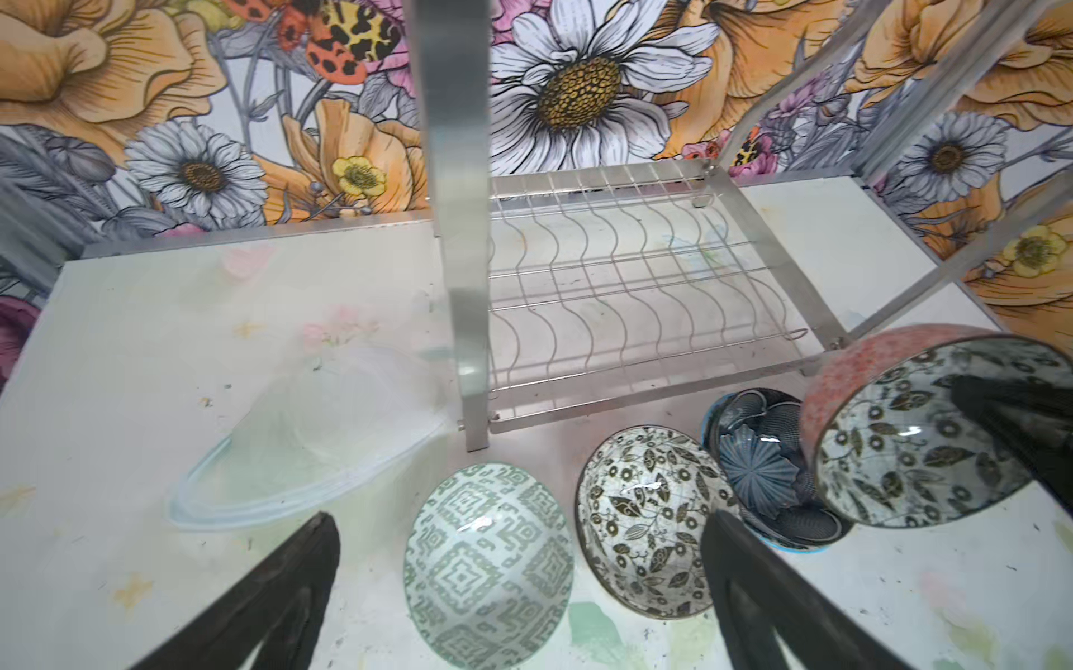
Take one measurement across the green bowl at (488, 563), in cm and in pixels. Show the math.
Real size ≈ 12.0 cm
Edge pixels: (403, 566), (574, 566)
Size in pixels = 574 − 403 = 171 px
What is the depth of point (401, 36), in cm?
37.1
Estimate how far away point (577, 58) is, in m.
0.425
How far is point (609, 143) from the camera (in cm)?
52.6
